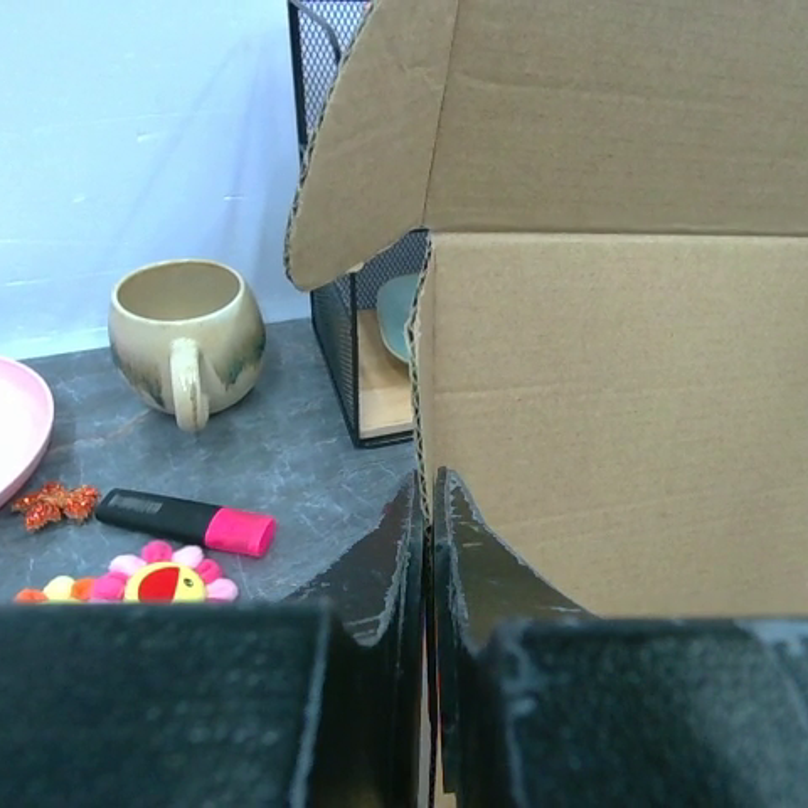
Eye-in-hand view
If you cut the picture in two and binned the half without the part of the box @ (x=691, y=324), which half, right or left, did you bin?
left

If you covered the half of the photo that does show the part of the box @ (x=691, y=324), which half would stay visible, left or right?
left

